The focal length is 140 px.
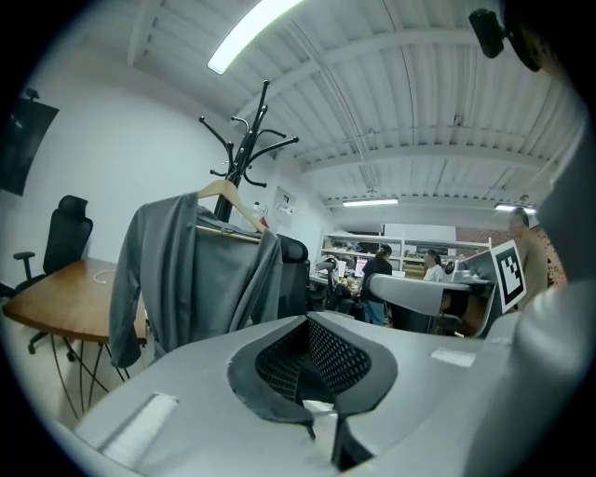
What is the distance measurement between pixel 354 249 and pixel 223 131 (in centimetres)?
342.5

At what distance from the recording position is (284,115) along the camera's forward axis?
4.935ft

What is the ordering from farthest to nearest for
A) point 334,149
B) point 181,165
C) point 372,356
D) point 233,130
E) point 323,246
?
point 323,246
point 334,149
point 233,130
point 181,165
point 372,356

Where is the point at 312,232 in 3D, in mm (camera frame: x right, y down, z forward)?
(277, -176, 3201)

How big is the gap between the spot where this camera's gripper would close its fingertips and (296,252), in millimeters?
872

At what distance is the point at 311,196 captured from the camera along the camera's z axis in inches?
123.83

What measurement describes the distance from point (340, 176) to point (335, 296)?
7.596ft

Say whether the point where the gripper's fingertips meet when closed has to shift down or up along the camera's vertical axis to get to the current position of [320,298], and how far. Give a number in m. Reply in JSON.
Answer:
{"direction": "down", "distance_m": 0.999}

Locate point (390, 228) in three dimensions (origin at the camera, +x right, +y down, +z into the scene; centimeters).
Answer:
(245.3, -31.1, 343.5)

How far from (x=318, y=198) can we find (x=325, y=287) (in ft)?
6.906

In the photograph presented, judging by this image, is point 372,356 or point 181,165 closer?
point 372,356

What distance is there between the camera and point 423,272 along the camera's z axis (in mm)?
2171

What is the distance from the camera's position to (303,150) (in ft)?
7.120

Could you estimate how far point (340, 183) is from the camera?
2935 mm

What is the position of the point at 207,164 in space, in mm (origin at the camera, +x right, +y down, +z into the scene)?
(-1104, -900, 1370)

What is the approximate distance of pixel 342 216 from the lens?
12.982 feet

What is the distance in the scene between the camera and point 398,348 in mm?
52

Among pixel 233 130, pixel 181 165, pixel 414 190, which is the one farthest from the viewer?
pixel 414 190

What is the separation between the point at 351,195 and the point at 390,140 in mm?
1854

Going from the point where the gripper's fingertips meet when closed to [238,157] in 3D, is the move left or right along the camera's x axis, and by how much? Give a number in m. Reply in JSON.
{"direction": "left", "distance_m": 0.219}

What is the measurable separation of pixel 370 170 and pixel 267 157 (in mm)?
1791

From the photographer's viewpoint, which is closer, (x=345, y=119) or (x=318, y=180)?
(x=345, y=119)

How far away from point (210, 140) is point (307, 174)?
6.062 ft

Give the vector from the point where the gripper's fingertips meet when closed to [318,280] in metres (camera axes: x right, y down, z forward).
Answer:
(0.361, 0.799, 2.745)

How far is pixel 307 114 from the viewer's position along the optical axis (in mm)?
1448

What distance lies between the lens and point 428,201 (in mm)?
2383

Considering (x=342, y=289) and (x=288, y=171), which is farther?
(x=288, y=171)
